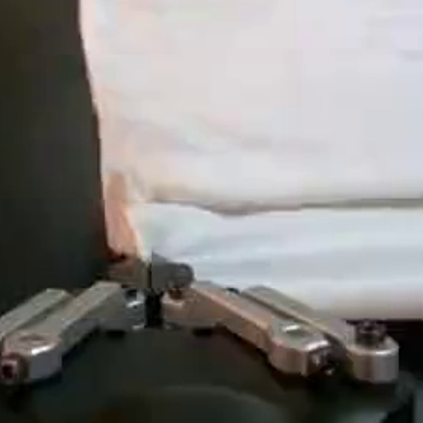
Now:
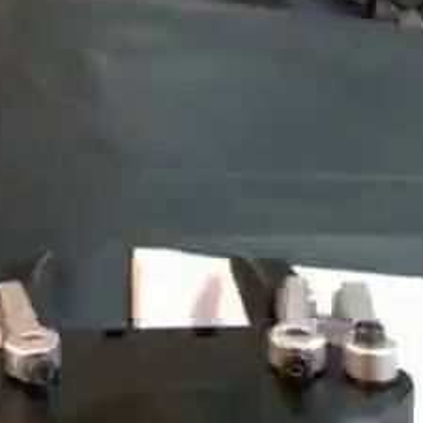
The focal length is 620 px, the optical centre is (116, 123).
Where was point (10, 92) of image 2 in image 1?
out of view
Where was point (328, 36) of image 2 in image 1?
out of view
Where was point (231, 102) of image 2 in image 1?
out of view
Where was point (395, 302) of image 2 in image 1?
[214, 6]
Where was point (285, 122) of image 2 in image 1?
out of view
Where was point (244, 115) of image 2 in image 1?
out of view
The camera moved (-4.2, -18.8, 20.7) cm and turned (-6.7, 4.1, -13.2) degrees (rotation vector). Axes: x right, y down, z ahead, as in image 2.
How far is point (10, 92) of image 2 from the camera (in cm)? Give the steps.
Match in image 1: out of view, so can't triangulate
Depth ≈ 28.5 cm
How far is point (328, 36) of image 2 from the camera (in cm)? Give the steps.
Match in image 1: out of view, so can't triangulate
Depth ≈ 34.8 cm
